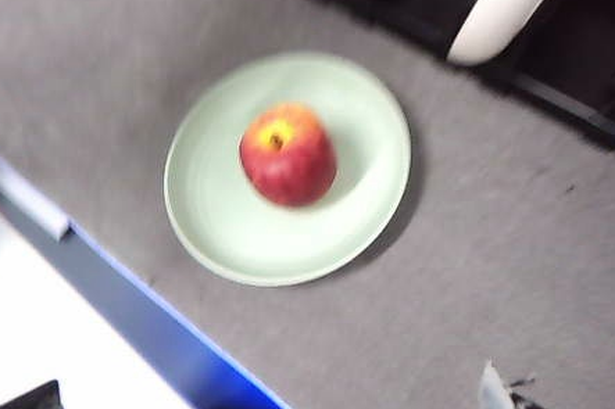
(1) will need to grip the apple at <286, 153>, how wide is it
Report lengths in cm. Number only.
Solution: 6.5
